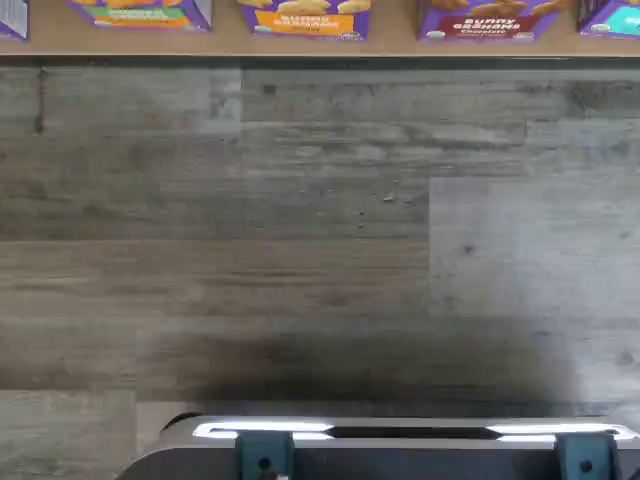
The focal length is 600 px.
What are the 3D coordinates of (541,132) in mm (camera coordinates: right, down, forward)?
(276, -154, 787)

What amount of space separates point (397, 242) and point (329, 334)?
0.151 meters

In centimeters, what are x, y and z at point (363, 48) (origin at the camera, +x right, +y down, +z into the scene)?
(4.2, -24.2, 72.5)

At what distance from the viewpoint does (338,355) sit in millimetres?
796

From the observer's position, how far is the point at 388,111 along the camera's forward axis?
0.793 metres

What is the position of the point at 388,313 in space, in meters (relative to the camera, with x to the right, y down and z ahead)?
(0.079, 0.082, 0.794)

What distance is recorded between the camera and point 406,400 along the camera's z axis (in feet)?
2.603

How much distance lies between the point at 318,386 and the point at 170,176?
0.340m

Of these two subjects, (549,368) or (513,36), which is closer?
(513,36)

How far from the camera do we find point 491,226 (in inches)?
31.08

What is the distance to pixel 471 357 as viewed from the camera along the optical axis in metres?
0.791

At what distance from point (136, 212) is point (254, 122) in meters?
0.197

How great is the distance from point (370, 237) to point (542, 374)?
11.25 inches

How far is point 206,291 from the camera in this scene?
80.0 centimetres

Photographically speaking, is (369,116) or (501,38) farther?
(369,116)

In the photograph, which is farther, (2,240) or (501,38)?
(2,240)

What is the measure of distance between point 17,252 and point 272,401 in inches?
15.43

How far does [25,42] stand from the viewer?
734 mm

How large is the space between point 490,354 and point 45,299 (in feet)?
1.942

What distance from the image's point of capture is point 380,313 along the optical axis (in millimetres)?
794

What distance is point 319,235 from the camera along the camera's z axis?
2.609 ft
